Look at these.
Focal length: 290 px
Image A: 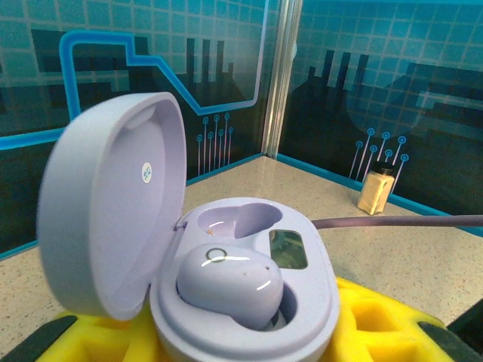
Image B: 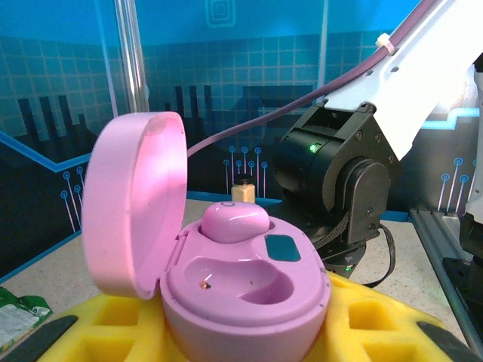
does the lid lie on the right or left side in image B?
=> left
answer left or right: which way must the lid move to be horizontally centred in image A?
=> left
